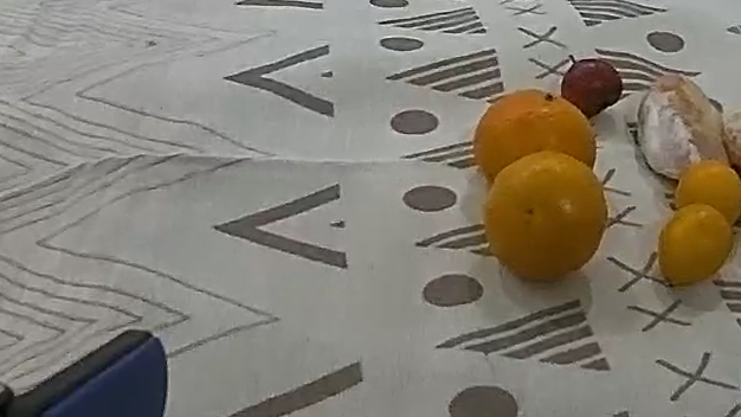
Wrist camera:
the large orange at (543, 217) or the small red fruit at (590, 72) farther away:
small red fruit
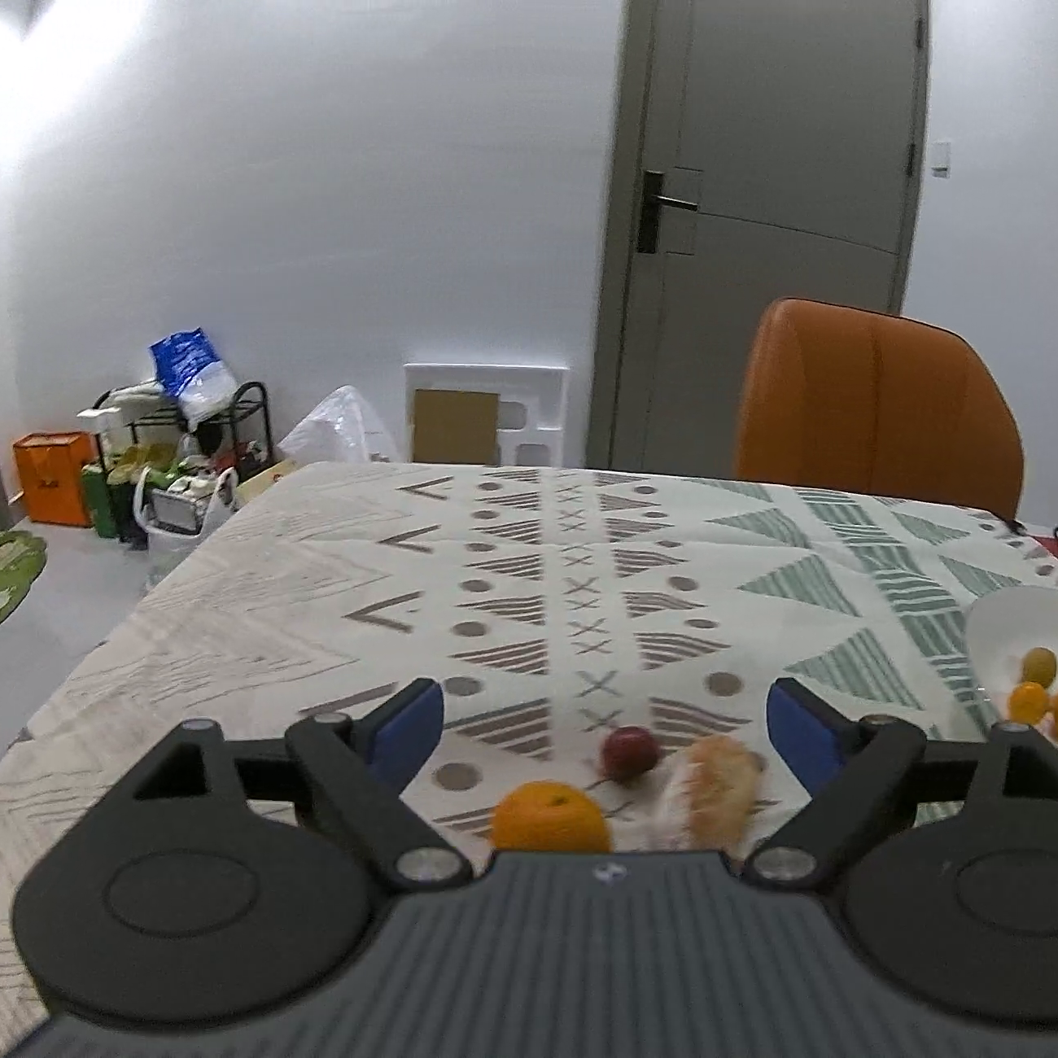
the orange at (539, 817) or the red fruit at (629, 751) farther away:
red fruit
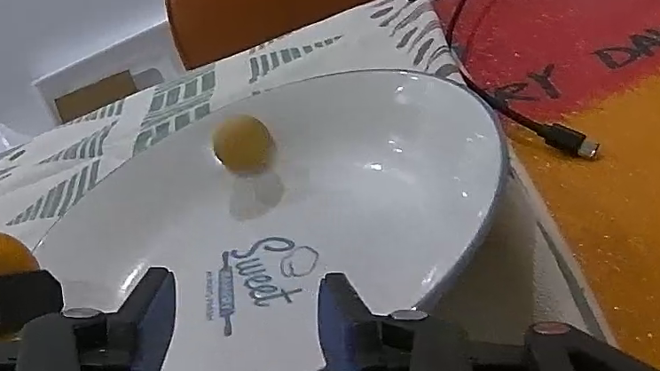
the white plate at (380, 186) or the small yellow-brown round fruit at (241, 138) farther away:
small yellow-brown round fruit
